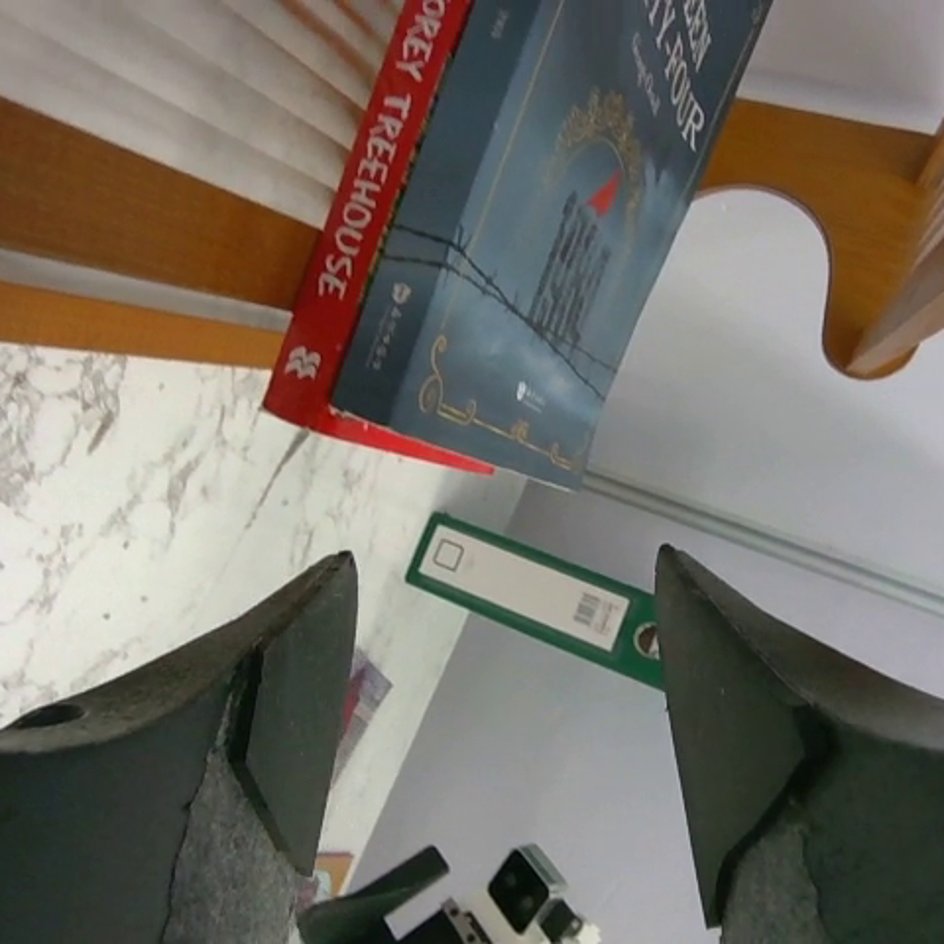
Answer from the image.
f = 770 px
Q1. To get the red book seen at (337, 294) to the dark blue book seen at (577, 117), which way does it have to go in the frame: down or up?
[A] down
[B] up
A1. [B]

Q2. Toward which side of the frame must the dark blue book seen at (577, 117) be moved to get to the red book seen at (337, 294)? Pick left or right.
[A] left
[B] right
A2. [A]

